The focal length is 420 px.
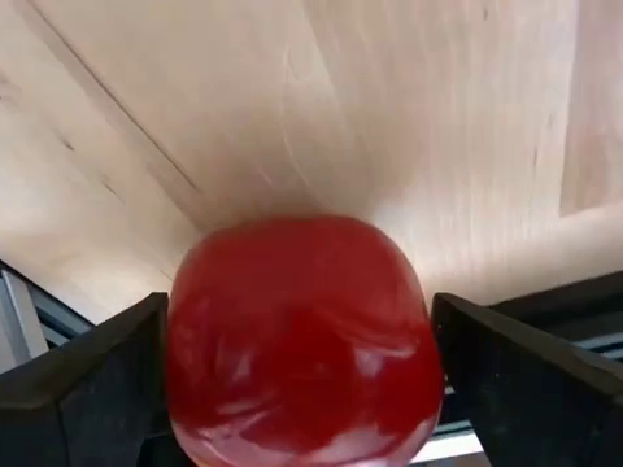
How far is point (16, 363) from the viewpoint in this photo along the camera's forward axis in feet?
0.36

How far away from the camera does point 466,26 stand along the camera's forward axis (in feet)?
0.26

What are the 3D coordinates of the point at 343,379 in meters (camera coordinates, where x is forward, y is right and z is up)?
(0.083, 0.006, -0.028)

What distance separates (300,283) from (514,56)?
61mm

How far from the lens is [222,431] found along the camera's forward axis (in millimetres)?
84

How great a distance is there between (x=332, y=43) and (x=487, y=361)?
69mm

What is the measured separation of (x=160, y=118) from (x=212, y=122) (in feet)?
0.04

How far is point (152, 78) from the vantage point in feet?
0.26

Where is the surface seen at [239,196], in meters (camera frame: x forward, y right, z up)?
(0.104, -0.018, 0.009)

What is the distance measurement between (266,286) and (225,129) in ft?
0.11

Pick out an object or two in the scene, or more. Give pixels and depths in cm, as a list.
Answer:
- black frame rail (589,301): 14.5 cm
- red fruit (297,343): 8.3 cm

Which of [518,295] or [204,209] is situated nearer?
[204,209]

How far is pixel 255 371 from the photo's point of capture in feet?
0.27

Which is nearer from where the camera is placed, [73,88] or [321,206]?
[73,88]

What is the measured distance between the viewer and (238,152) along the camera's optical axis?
9.5 cm

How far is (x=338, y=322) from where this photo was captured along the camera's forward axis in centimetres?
8.4

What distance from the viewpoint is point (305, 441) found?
8.4 cm

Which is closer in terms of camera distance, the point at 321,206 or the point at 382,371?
the point at 382,371
